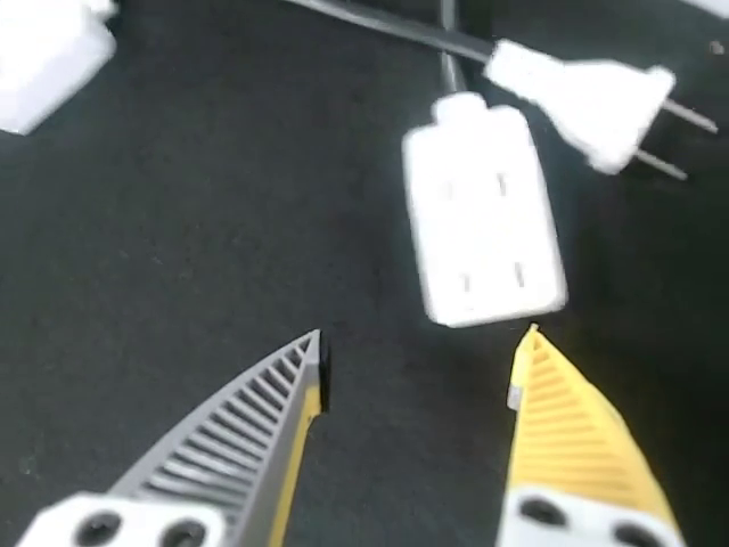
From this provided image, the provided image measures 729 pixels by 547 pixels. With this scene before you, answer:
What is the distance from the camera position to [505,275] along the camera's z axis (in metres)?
0.120

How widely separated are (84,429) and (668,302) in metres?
0.179

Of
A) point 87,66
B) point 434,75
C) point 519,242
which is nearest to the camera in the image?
point 519,242

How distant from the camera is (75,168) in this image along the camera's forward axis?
6.90 inches

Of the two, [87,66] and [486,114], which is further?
[87,66]

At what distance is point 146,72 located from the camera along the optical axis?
0.555ft

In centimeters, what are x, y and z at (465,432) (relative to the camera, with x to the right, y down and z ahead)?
(3.1, 4.5, 14.1)

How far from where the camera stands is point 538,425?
92 mm

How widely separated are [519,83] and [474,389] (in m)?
0.080

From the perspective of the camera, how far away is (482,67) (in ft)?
0.463

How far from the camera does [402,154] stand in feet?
0.481

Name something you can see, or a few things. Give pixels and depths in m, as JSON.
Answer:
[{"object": "loose white two-prong plug", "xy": [587, 101], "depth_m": 0.121}, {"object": "white outlet socket block", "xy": [484, 228], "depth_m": 0.122}]

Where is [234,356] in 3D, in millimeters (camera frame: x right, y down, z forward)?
(-36, 27, 159)

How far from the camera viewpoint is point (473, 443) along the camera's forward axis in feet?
0.462

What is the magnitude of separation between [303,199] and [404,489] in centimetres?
8.8

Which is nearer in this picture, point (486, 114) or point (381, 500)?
point (486, 114)

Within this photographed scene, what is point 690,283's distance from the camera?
128 millimetres

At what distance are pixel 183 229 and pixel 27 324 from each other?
0.068 metres
